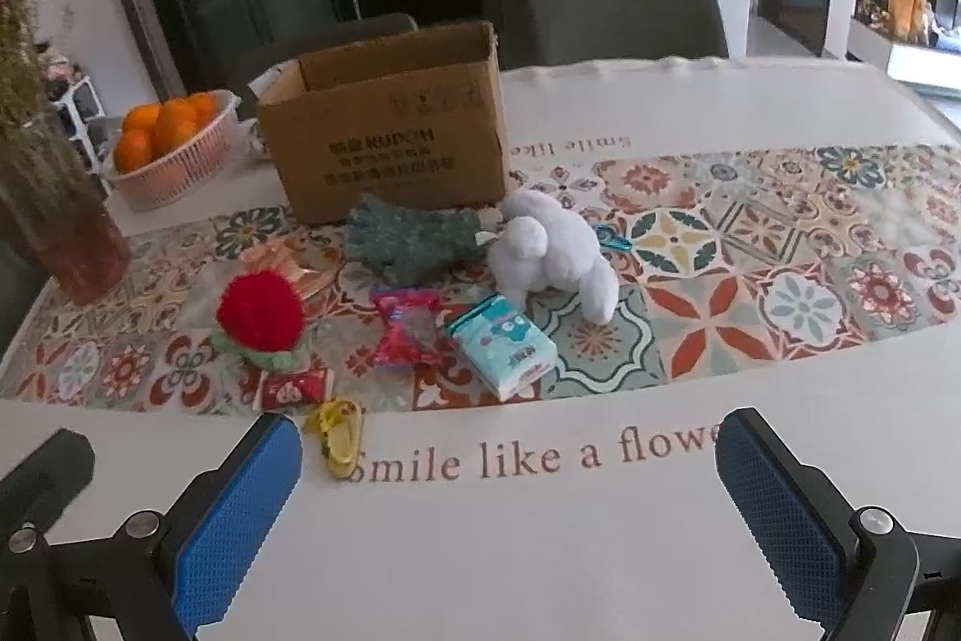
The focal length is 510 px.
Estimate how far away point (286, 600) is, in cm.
25.0
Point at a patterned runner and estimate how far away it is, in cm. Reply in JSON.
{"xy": [788, 253], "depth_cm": 41.4}
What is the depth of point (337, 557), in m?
0.273
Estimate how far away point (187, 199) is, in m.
0.624
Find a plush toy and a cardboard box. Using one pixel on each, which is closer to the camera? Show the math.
Plush toy: pixel (547, 246), depth ≈ 38.2 cm
Cardboard box: pixel (401, 116), depth ≈ 43.4 cm
Depths: 38.2 < 43.4
Closer to the camera: plush toy
